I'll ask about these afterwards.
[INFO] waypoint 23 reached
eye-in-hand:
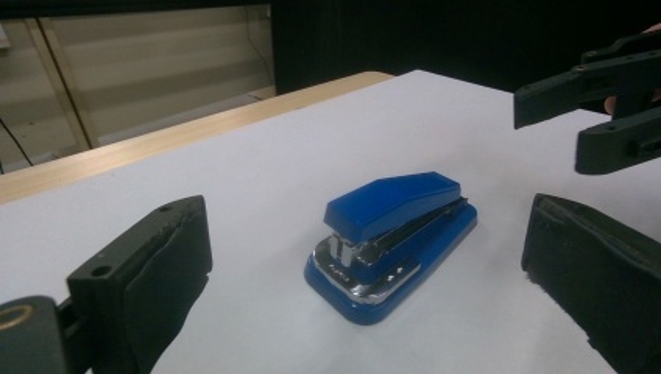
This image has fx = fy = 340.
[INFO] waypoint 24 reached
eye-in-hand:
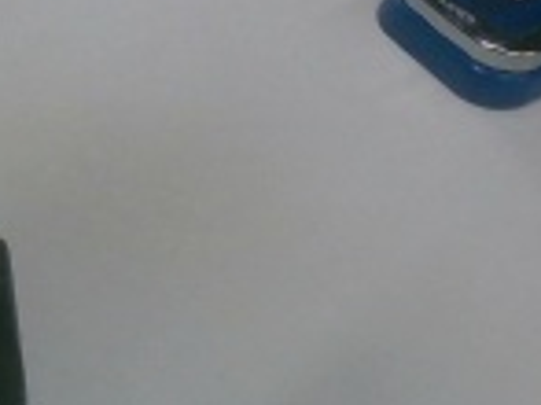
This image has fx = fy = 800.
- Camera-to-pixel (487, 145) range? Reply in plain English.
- 215 millimeters from the camera.
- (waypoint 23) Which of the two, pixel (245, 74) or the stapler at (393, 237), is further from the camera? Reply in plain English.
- That's pixel (245, 74).
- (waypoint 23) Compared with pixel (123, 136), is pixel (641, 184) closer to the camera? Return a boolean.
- True
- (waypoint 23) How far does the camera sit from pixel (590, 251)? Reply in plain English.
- 64 millimeters.
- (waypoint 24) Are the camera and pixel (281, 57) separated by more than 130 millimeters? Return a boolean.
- True
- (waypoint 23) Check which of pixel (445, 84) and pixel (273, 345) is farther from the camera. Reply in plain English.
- It's pixel (445, 84).
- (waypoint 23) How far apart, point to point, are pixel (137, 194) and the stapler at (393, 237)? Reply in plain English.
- 202 millimeters or so.
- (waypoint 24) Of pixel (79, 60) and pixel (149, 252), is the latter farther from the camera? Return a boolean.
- False
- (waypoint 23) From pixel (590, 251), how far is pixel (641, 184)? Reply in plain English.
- 345 millimeters or so.
